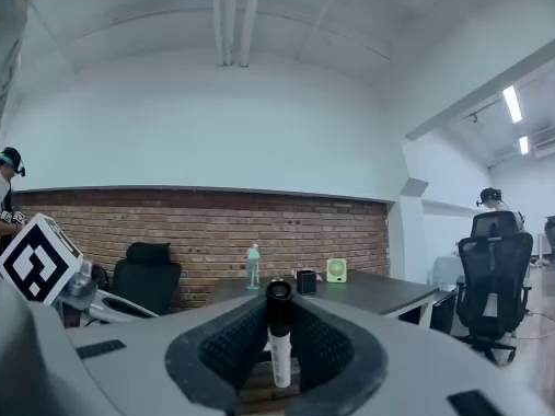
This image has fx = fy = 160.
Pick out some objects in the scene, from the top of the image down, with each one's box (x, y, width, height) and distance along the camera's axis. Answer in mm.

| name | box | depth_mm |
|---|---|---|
| black office chair | [109, 243, 73, 72] | 860 |
| light green square fan | [326, 258, 21, 24] | 1083 |
| black box | [297, 270, 19, 24] | 857 |

